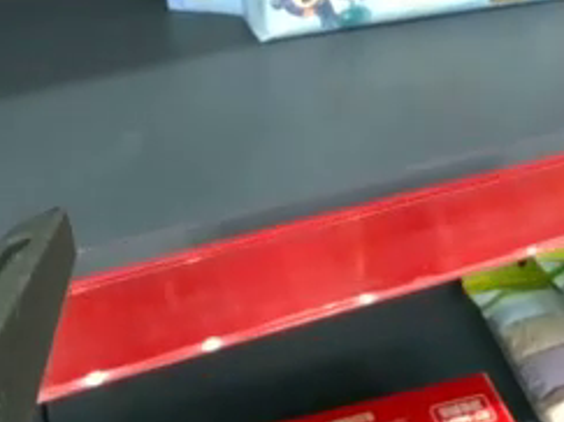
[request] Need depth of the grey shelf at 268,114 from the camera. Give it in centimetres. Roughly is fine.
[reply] Its depth is about 34 centimetres.
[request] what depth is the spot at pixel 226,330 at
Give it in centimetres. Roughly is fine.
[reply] Depth: 29 centimetres.
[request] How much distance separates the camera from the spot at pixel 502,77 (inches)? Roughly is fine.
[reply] About 14 inches.
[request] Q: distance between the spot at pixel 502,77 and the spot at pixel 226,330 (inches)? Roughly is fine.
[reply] They're about 7 inches apart.
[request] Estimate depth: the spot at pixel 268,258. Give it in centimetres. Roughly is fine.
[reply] Maybe 28 centimetres.
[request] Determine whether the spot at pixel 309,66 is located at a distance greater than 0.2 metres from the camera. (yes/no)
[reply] yes
